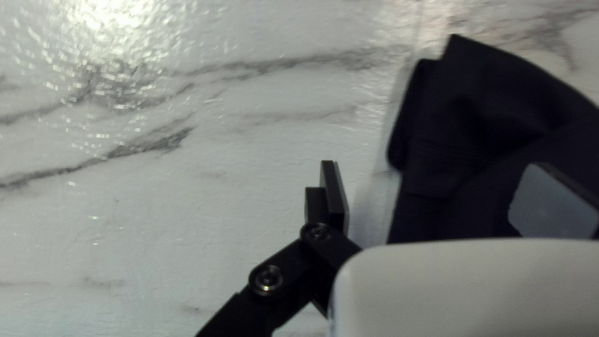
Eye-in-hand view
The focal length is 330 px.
1. Which is farther from the spot the photo was taken from, the surface at (x=533, y=298) or the surface at (x=555, y=236)?
Options: the surface at (x=533, y=298) | the surface at (x=555, y=236)
the surface at (x=555, y=236)
2. If you measured straight from the surface at (x=222, y=265) to the dark cloth at (x=474, y=131) with a ruler, what would you get?
Options: 9.0 centimetres | 2.1 centimetres | 4.3 centimetres | 19.0 centimetres
19.0 centimetres
3. What's the length of the vector from the surface at (x=533, y=298) to the surface at (x=545, y=250)?
Options: 1.8 centimetres | 3.7 centimetres | 7.7 centimetres
1.8 centimetres
4. The surface at (x=57, y=147) — depth?
Options: 22.1 centimetres | 5.8 centimetres | 11.3 centimetres | 3.0 centimetres
22.1 centimetres
5. What depth does the camera see the dark cloth at (x=474, y=131) at?
Options: 19.7 centimetres | 11.8 centimetres | 32.9 centimetres
19.7 centimetres
